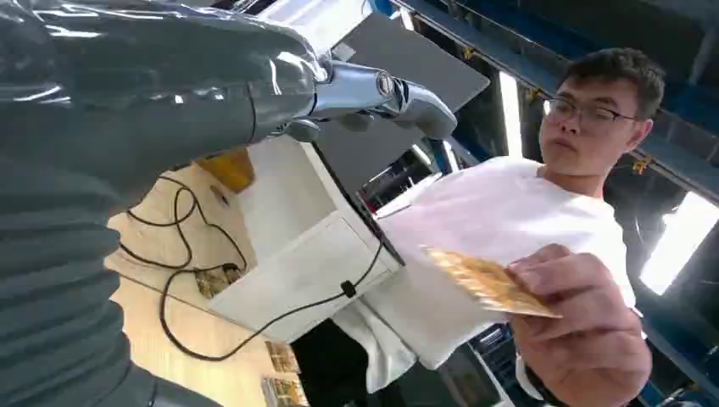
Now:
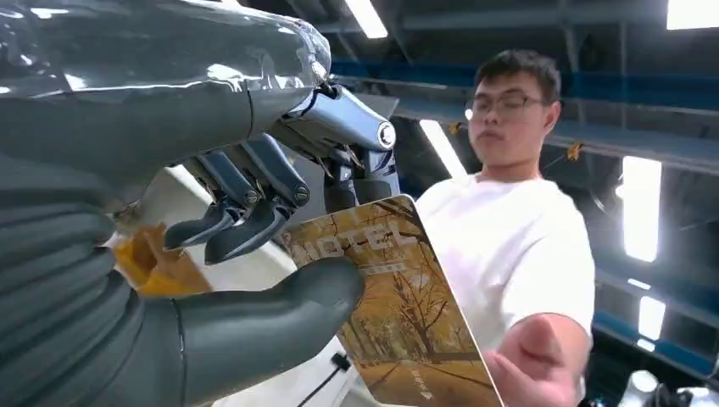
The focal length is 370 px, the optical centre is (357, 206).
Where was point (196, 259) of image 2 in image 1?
hidden
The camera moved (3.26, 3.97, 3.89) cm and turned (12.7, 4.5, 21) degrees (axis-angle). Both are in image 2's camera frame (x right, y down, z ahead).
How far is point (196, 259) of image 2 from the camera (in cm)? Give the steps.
In image 1: hidden, so can't triangulate
Depth ≈ 77.0 cm
